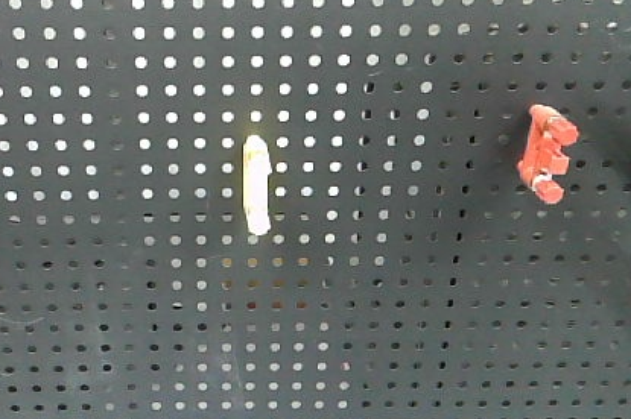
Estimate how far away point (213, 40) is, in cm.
40.2
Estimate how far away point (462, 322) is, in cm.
48.3
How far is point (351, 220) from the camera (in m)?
0.450
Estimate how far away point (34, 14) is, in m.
0.393
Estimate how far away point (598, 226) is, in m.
0.457
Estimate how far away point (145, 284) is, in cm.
46.9
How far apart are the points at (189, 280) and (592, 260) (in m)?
0.253
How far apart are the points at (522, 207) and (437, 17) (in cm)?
13.1
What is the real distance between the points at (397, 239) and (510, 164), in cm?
7.8
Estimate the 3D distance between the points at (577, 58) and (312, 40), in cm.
14.7
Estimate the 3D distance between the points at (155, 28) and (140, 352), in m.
0.210
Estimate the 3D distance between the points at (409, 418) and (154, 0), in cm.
32.5
